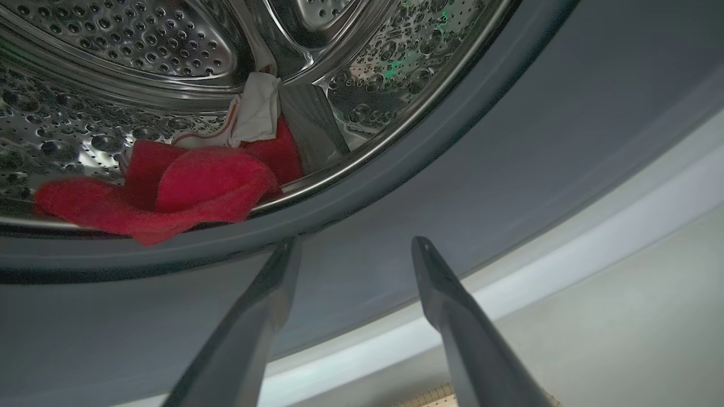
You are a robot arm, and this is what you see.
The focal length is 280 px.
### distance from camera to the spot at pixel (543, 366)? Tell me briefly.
Close to 36.3 cm.

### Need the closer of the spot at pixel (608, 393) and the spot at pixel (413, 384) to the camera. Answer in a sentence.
The spot at pixel (413, 384) is closer to the camera.

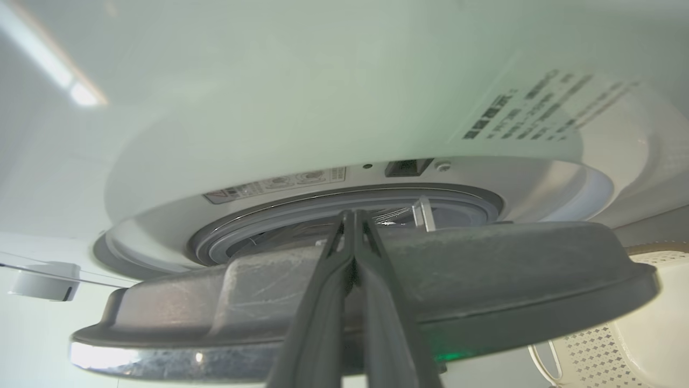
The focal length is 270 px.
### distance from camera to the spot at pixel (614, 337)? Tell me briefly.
Close to 39.8 cm.

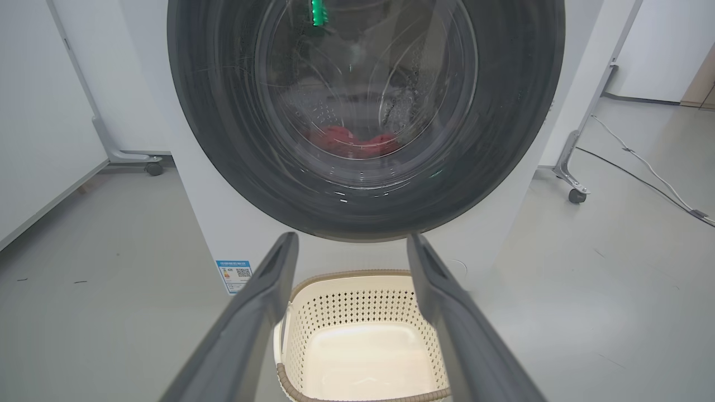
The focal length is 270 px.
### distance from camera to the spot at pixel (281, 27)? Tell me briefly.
Close to 33.2 cm.

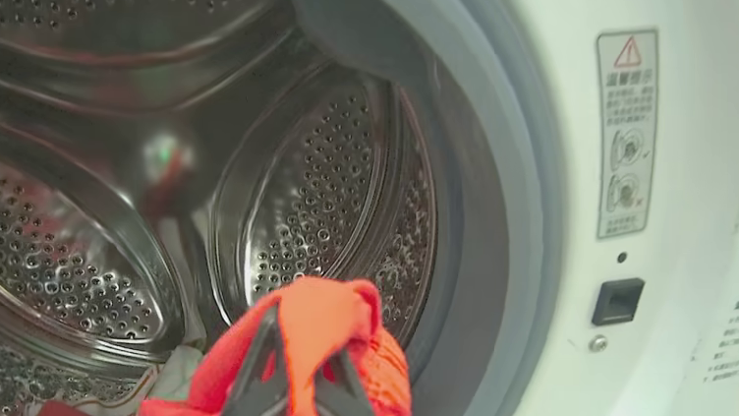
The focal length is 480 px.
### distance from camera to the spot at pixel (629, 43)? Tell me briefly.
Close to 16.9 cm.

